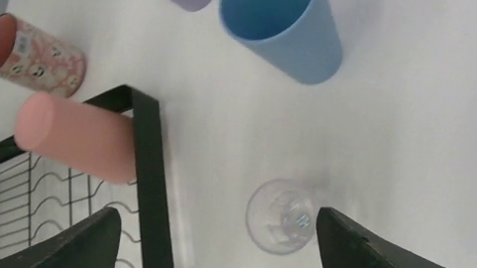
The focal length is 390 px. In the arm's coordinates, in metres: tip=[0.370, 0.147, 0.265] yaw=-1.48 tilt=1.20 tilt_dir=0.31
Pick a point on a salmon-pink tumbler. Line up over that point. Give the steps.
Salmon-pink tumbler: pixel (89, 138)
Where the gripper would land: (352, 248)
Error right in the image ≈ -0.234 m
Error up in the image ≈ 0.111 m
Image right, in the arm's axes = (cos(yaw), sin(yaw)) = (cos(-1.48), sin(-1.48)) = (0.091, -0.996)
Image up, in the arm's axes = (-sin(yaw), cos(yaw)) = (0.996, 0.091)
Move = error right × image right + error up × image up = -0.234 × (0.091, -0.996) + 0.111 × (0.996, 0.091) = (0.089, 0.243) m
Target = tip + move = (0.370, 0.147) + (0.089, 0.243) = (0.459, 0.390) m
Distance to move = √(0.089² + 0.243²) = 0.259 m
Lined up to begin with (within 0.02 m)? 0.259 ≥ 0.02, so no
